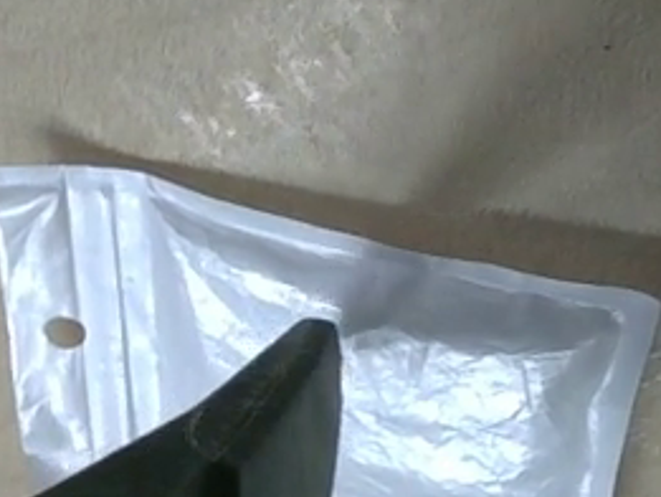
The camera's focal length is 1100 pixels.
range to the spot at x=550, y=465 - 6.3 inches
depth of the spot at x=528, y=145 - 5.5 inches
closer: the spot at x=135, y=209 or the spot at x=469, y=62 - The spot at x=469, y=62
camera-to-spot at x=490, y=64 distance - 5.4 inches
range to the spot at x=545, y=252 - 5.8 inches
